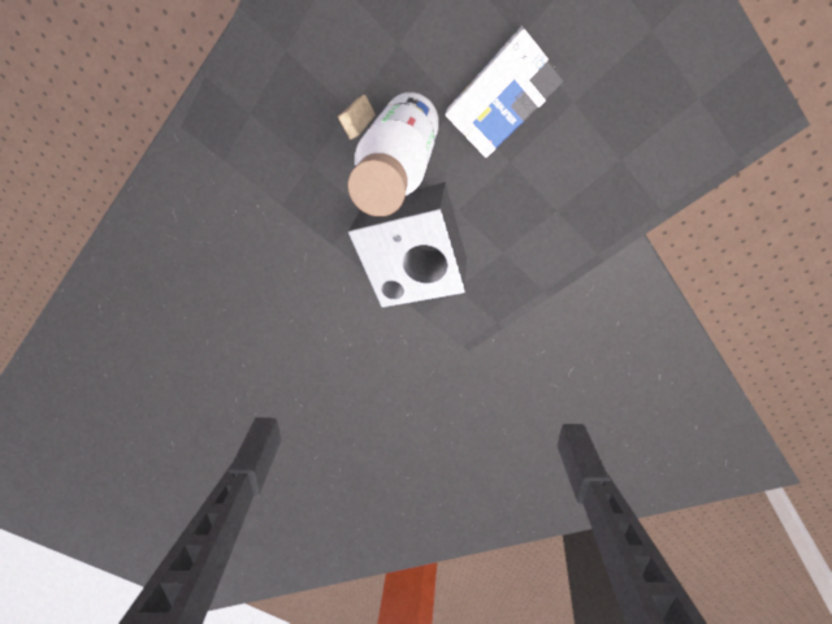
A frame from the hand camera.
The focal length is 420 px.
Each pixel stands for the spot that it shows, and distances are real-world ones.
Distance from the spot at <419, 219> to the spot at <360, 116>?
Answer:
approximately 81 millimetres
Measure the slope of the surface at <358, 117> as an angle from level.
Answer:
approximately 90 degrees
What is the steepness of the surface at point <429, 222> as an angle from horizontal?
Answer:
approximately 0 degrees
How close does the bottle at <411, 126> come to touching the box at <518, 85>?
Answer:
approximately 8 millimetres
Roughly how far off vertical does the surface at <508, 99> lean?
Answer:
approximately 90 degrees
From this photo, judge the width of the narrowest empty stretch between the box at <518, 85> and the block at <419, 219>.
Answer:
approximately 41 millimetres
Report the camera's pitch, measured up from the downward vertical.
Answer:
approximately 39 degrees
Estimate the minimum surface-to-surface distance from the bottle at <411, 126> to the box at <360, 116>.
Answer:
approximately 7 millimetres
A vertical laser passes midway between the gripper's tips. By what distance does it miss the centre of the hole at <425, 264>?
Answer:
approximately 58 millimetres
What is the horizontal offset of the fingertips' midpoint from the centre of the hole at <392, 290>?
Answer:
approximately 94 millimetres
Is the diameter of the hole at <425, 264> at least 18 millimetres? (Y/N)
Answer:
Y
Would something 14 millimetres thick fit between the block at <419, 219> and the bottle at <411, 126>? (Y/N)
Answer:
Y
